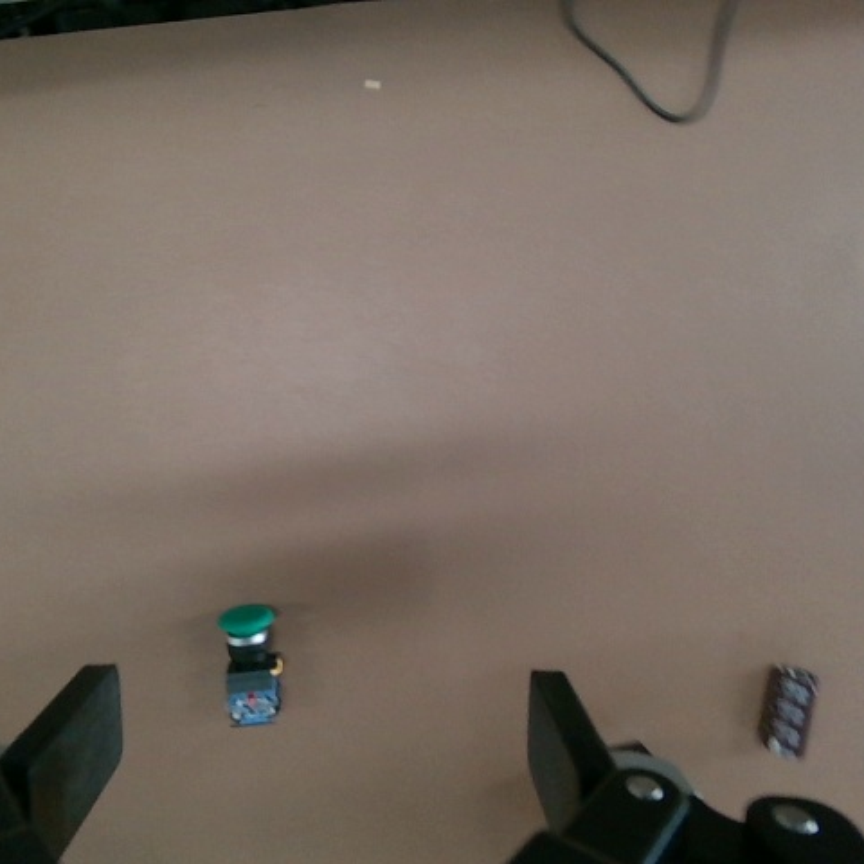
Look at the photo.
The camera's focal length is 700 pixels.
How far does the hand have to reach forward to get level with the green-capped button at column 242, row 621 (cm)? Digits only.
31.2

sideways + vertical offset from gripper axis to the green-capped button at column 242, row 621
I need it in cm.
left 8.1, down 10.7

